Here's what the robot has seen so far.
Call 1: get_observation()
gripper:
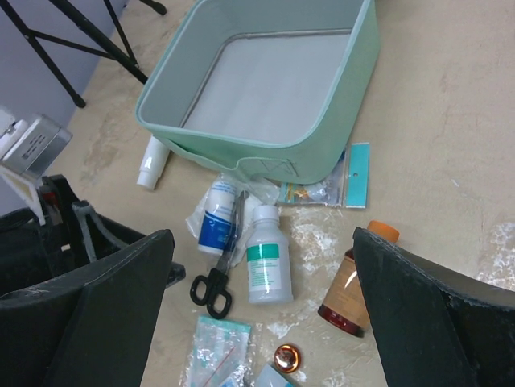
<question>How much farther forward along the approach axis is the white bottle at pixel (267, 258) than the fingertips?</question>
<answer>7.1 cm.</answer>
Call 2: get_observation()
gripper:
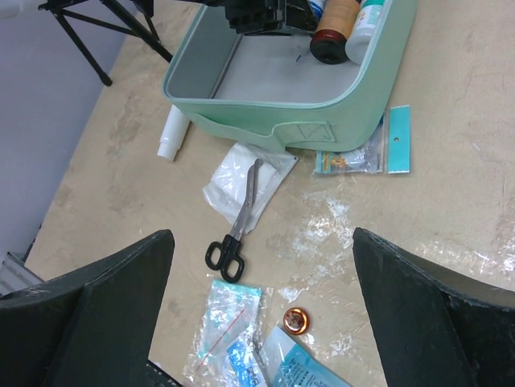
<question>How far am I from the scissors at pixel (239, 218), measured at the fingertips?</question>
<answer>22.9 cm.</answer>
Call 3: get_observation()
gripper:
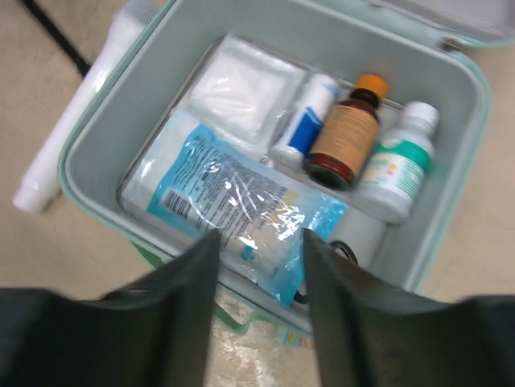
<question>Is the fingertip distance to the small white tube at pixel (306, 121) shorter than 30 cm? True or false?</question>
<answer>True.</answer>
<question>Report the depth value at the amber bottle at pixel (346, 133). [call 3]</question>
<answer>25.1 cm.</answer>
